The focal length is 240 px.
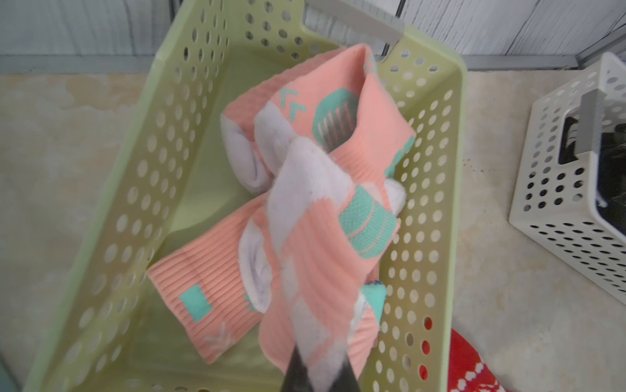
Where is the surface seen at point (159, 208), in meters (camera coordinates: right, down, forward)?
(-0.103, 0.008, 0.159)

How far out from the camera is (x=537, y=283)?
0.29 m

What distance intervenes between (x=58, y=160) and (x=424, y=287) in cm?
28.9

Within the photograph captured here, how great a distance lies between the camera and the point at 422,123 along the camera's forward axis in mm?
233

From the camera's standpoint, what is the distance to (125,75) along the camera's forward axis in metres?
0.20

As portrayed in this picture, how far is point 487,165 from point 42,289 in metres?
0.45

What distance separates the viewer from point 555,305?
29.6 cm

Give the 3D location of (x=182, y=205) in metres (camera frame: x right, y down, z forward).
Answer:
(-0.105, 0.008, 0.190)

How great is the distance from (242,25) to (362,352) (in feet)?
0.78

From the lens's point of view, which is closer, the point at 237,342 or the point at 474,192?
the point at 237,342

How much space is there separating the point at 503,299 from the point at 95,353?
371 millimetres

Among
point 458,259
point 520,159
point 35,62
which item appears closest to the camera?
point 35,62

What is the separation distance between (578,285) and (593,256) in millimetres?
76

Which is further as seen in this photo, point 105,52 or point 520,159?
point 520,159

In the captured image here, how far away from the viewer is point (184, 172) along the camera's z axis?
0.18m

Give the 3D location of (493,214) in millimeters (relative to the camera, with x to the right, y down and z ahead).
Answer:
(222, 22, 294)

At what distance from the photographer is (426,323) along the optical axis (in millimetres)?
172

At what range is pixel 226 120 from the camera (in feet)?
0.57

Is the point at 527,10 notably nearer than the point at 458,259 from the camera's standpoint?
No

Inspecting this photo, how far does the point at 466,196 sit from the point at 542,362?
20.0 cm

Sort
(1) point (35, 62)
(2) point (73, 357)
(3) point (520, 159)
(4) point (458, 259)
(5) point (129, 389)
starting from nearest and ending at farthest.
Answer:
(2) point (73, 357) → (5) point (129, 389) → (1) point (35, 62) → (4) point (458, 259) → (3) point (520, 159)

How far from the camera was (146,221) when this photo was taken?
0.15m

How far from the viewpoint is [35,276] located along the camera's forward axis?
0.524 feet
